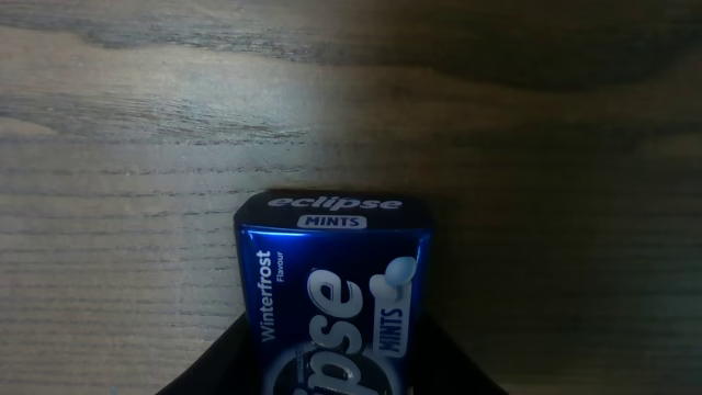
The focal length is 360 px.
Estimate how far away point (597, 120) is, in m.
0.085
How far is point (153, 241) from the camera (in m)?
0.095
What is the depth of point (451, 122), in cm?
8.5
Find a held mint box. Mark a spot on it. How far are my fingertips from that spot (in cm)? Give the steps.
Where the fingertips would meet: at (349, 311), depth ≈ 9.9 cm
Held mint box: at (335, 296), depth ≈ 7.3 cm
Forward = object depth − fingertip depth = 7.3 − 9.9 = -2.6 cm
Right of the fingertips ≈ -0.3 cm
Down from the fingertips ≈ -1.1 cm
Straight-line distance = √(forward² + right² + down²) = √((-2.6)² + (-0.3)² + (-1.1)²) = 2.8 cm
